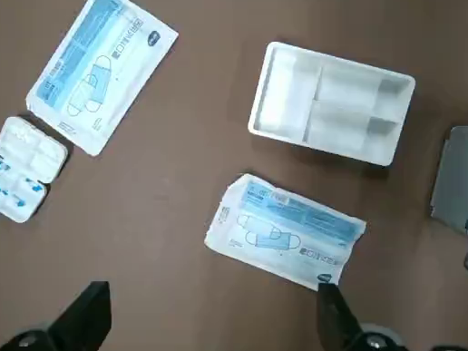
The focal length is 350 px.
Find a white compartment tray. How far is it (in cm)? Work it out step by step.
Location: (326, 102)
Opposite edges: (257, 85), (402, 122)
Size in the image = sqrt((402 - 257)**2 + (122 - 85)**2) = 150 px
Real size ~ 23.7 cm
Distance = focal length * real size / size in the image = 350 * 23.7 / 150 = 55.3 cm
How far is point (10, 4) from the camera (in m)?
0.565
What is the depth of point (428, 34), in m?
0.562
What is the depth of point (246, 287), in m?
0.619
